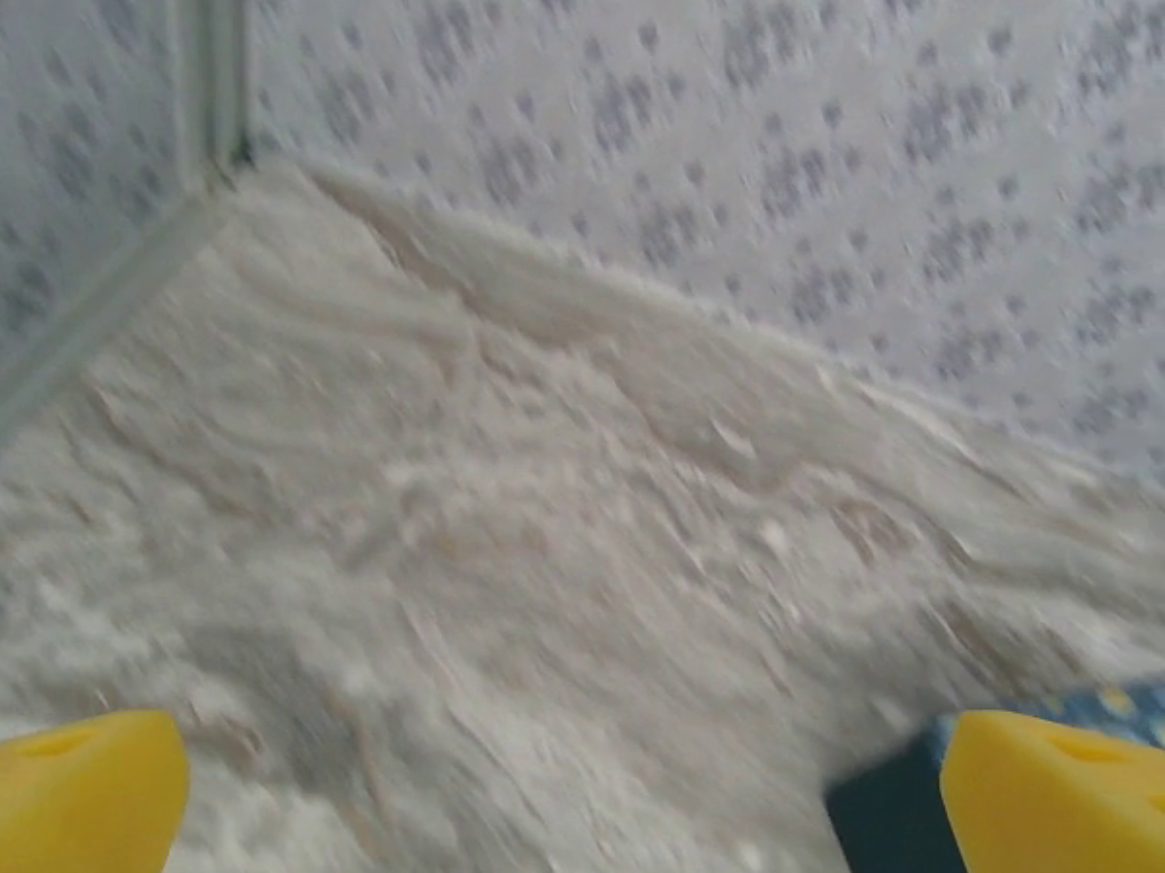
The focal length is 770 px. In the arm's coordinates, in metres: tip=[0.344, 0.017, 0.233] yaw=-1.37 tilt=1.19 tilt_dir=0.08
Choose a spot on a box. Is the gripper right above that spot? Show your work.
Box: pixel (893, 838)
Spot straight below the gripper: below the image
Error right in the image ≈ 0.188 m
Error up in the image ≈ 0.053 m
Image right, in the arm's axes = (cos(yaw), sin(yaw)) = (cos(-1.37), sin(-1.37)) = (0.199, -0.980)
Image up, in the arm's axes = (-sin(yaw), cos(yaw)) = (0.980, 0.199)
Move = error right × image right + error up × image up = 0.188 × (0.199, -0.980) + 0.053 × (0.980, 0.199) = (0.089, -0.174) m
Goal = tip + move = (0.344, 0.017) + (0.089, -0.174) = (0.433, -0.157) m
Distance to move = √(0.089² + (-0.174)²) = 0.195 m
Lined up (within 0.02 m)? 0.195 ≥ 0.02, so no
